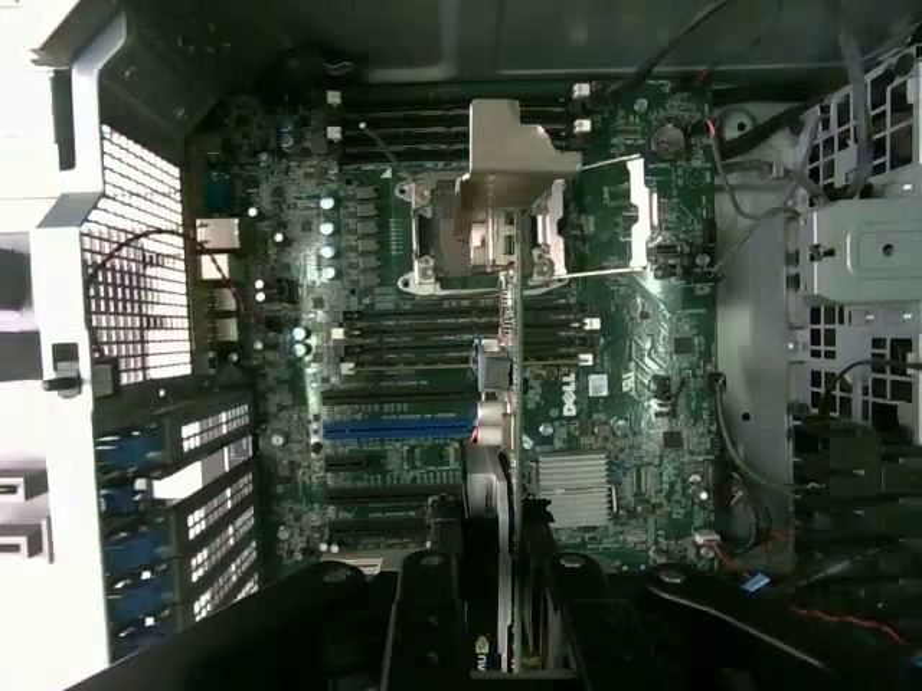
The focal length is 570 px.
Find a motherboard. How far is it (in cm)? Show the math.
Pixel: (385, 327)
Edges: (211, 336), (715, 322)
Apparent size = √((715 - 211)² + (336 - 322)²) = 504 px
Actual size ≈ 30.2 cm
Depth = focal length × actual size / apparent size = 570 × 30.2 / 504 = 34.2 cm
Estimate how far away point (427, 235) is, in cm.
34.0
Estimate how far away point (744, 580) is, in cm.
34.3
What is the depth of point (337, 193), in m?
0.340
